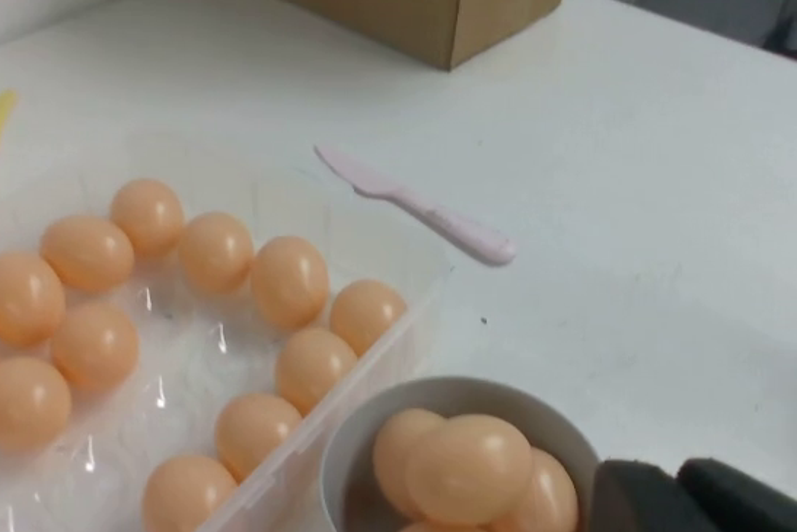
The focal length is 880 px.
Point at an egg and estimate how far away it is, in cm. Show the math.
Location: (290, 284)
Opposite edges: (251, 283), (328, 283)
Size in pixels = 328 − 251 = 77 px
True size ≈ 4.1 cm
Distance = focal length × true size ÷ size in pixels = 880 × 4.1 ÷ 77 = 46.9 cm
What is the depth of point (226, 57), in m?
0.70
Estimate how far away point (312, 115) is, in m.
0.64
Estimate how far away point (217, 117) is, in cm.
63.6
